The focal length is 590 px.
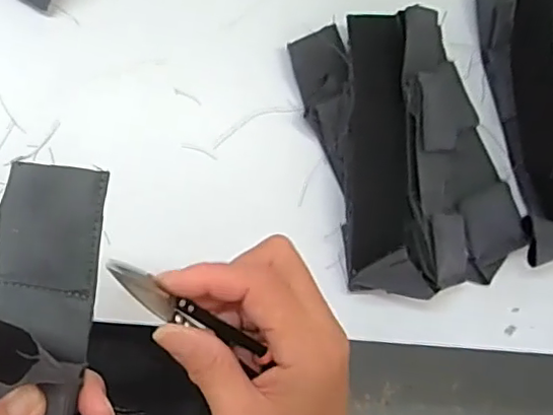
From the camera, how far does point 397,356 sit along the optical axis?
142.3 centimetres

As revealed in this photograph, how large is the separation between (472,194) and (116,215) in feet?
0.877

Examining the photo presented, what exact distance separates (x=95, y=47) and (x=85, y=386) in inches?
10.06

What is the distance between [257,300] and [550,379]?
1416 mm

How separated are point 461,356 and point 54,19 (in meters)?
1.276

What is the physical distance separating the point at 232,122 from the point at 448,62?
0.566 ft

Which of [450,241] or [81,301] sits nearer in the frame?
[81,301]

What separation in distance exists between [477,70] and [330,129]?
0.136m

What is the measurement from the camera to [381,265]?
0.448m

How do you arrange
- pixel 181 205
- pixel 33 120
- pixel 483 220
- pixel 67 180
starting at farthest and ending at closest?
1. pixel 483 220
2. pixel 181 205
3. pixel 33 120
4. pixel 67 180

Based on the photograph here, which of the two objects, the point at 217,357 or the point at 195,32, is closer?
the point at 217,357

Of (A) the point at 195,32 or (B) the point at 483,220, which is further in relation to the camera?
(B) the point at 483,220

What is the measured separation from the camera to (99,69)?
0.401m

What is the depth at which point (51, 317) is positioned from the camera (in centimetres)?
23.2

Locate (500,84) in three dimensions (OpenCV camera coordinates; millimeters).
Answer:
(164, -93, 512)

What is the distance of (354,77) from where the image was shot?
44.7cm

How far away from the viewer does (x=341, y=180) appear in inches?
17.91

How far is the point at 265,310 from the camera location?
0.232 meters

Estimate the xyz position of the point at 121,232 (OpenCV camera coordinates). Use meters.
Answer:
(-0.109, 0.017, 0.400)

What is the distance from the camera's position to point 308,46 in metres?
0.445

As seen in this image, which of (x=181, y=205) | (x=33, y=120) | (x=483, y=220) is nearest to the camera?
(x=33, y=120)

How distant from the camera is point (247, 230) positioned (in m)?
0.437

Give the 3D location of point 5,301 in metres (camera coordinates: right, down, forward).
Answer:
(-0.115, 0.040, 0.234)
